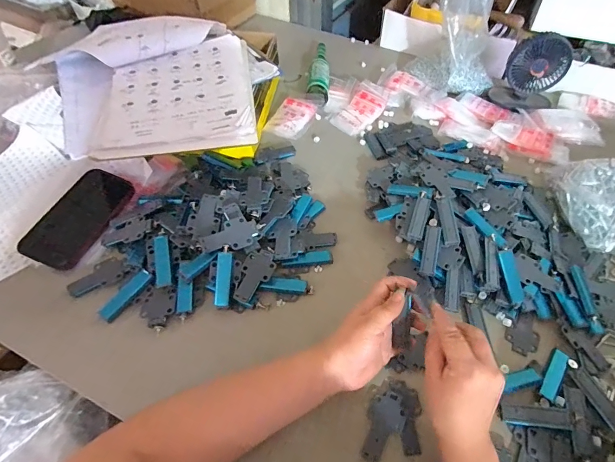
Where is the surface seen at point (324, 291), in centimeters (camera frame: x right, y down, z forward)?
(2.7, 8.7, 50.0)

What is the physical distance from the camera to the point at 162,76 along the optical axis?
62.2cm

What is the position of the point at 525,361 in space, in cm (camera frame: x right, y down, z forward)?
(28.6, 17.1, 42.4)

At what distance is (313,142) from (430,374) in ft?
1.631

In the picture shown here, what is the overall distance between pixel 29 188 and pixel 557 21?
3.759ft

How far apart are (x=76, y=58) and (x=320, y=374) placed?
27.27 inches

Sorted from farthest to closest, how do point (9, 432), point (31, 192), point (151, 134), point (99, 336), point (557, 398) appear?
point (9, 432) → point (31, 192) → point (151, 134) → point (99, 336) → point (557, 398)

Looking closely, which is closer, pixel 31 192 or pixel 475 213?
pixel 475 213

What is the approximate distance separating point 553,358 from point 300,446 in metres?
0.339

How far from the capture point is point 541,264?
478mm

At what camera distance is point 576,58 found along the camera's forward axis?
76.3 centimetres

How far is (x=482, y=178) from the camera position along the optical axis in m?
0.546

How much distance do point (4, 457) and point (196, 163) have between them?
0.627 metres

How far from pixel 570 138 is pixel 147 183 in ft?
2.727

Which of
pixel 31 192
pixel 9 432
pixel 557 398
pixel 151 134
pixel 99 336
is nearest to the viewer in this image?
pixel 557 398

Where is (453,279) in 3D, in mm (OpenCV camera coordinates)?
(209, 69, 472)

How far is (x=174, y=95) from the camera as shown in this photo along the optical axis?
0.592m

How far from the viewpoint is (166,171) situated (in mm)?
643

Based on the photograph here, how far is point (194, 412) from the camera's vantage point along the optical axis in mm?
347

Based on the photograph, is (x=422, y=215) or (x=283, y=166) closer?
(x=422, y=215)

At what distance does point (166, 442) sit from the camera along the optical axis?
0.333 metres

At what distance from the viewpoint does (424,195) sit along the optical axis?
1.745 ft

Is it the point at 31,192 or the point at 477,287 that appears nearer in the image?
the point at 477,287
